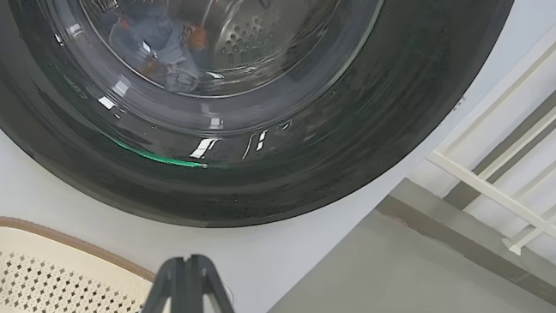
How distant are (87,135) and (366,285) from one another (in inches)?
31.94

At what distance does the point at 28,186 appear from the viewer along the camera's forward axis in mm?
439

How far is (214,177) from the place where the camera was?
417 mm

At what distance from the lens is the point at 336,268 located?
99.2 centimetres

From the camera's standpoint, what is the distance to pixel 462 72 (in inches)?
14.75

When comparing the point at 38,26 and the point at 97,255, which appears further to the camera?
the point at 97,255

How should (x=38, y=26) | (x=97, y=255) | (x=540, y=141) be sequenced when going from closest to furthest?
(x=38, y=26) < (x=97, y=255) < (x=540, y=141)

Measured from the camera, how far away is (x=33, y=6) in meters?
0.34

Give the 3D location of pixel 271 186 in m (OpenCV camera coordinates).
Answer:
(-0.008, 0.031, 0.425)

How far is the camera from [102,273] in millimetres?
475

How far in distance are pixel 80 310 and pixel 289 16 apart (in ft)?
1.41

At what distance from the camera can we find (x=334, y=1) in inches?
15.42

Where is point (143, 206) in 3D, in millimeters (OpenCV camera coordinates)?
(-139, 51, 415)

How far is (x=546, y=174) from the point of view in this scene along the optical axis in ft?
4.91

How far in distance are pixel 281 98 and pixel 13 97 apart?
253 millimetres

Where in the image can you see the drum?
(251, 36)

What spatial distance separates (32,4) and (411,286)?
1.08 m

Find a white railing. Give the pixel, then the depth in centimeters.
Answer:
(552, 230), 159.6 centimeters

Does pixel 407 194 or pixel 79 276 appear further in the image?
pixel 407 194
